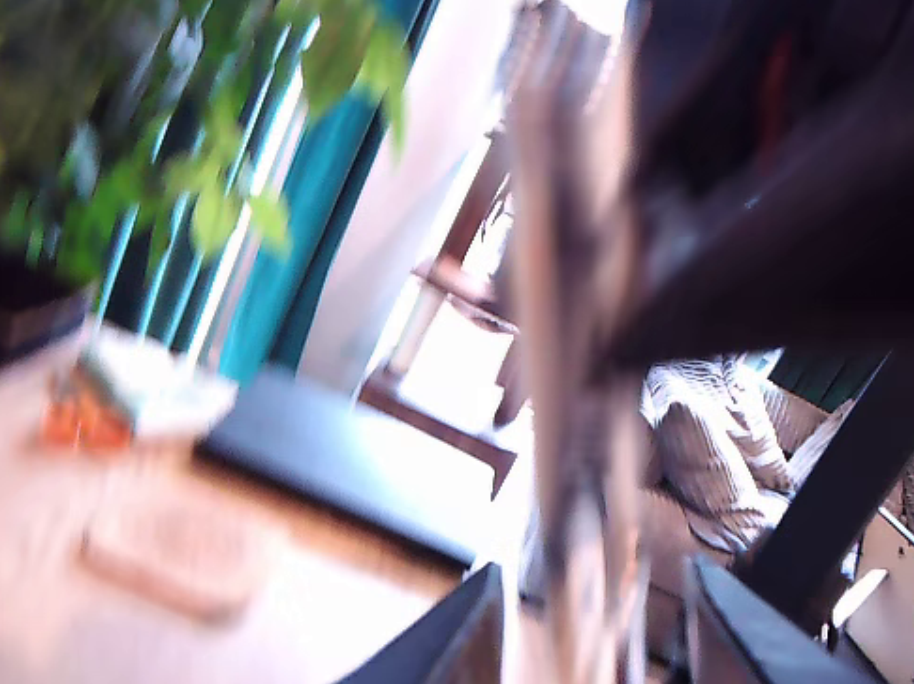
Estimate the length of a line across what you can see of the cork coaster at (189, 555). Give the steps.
True size ≈ 10.2 cm
Opposite edges: (97, 513), (259, 584)
Size in pixels = sqrt((259 - 97)^2 + (584 - 513)^2) = 177 px
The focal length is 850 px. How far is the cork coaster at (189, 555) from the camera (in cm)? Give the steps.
Distance = focal length * true size / size in pixels = 850 * 10.2 / 177 = 49.0 cm
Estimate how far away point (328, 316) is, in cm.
200.7
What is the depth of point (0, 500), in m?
0.481
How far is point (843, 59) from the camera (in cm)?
15.0
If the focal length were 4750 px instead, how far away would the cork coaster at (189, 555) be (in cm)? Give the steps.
Distance = focal length * true size / size in pixels = 4750 * 10.2 / 177 = 273.7 cm
